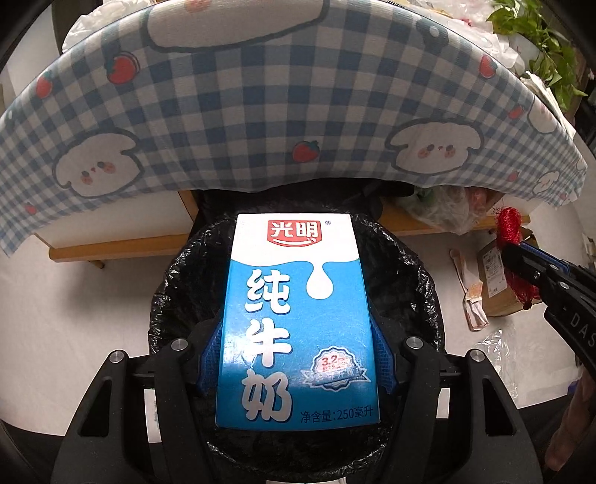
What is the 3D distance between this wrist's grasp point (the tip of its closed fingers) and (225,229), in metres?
0.124

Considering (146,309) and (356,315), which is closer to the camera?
(356,315)

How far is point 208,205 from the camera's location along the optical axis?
0.910 feet

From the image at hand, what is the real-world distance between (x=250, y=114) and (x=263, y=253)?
0.101 metres

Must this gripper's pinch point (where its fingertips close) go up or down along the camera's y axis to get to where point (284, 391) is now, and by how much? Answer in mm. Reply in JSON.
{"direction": "down", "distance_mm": 20}

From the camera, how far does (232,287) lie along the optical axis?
0.098 meters

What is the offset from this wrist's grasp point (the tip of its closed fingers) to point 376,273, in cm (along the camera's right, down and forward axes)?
(9.6, 0.0, 13.3)

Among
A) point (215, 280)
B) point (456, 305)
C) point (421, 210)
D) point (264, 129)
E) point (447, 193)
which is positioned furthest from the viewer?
point (456, 305)

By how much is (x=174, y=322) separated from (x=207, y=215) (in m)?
0.144

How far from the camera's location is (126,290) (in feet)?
1.394

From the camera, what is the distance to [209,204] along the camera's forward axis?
10.84 inches

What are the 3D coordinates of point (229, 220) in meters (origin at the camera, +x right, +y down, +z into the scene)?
(-0.066, -0.023, 0.221)

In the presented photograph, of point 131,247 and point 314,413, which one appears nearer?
point 314,413

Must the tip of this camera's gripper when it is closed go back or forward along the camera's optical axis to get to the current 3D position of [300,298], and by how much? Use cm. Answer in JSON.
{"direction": "back", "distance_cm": 3.4}

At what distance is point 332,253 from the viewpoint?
110 millimetres

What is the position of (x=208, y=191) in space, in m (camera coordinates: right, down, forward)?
(-0.110, -0.066, 0.268)

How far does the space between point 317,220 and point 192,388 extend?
99 mm

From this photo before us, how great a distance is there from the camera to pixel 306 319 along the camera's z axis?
91 mm

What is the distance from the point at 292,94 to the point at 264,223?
0.299 ft

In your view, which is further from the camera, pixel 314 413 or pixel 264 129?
pixel 264 129

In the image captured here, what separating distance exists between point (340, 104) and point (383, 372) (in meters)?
0.164

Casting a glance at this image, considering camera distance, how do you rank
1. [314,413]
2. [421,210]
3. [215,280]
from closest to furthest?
[314,413], [215,280], [421,210]

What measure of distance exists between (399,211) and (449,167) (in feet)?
0.514

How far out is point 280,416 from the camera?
67 mm

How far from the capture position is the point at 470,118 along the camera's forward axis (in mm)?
145

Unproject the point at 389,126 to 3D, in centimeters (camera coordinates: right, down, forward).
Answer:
(7.8, -9.8, 16.1)

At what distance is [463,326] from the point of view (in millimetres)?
445
